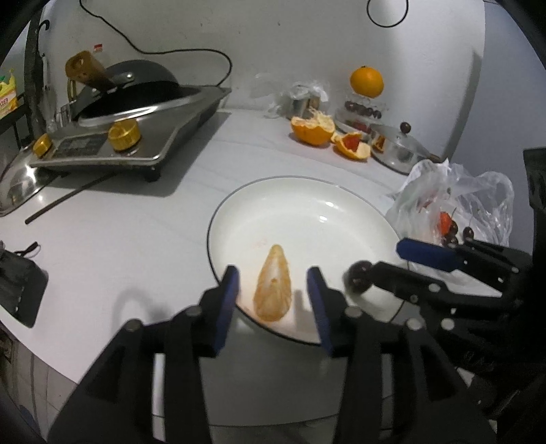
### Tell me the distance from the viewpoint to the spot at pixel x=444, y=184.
233 mm

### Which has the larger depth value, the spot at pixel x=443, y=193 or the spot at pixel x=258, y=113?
the spot at pixel x=258, y=113

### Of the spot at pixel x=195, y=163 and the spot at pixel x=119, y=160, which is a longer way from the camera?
the spot at pixel x=195, y=163

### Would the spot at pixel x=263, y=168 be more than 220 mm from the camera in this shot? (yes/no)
yes

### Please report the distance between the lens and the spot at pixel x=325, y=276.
174 mm

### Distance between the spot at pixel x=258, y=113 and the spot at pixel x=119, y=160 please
469 mm

